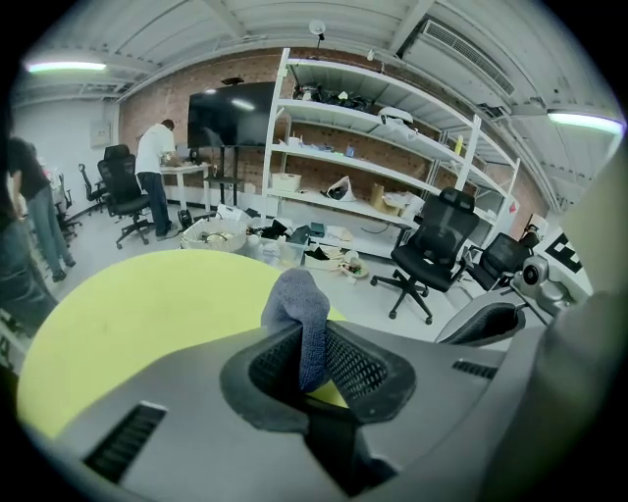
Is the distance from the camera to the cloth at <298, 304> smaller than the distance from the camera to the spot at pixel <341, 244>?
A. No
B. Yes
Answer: B
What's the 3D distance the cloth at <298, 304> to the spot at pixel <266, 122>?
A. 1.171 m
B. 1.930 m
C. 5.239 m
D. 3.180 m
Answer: B
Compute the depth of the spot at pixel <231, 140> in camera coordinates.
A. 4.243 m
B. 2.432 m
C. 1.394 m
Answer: C
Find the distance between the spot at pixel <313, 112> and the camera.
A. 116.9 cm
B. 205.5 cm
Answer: A
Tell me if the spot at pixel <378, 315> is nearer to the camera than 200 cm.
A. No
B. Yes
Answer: B
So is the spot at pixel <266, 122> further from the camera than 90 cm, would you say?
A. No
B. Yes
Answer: B
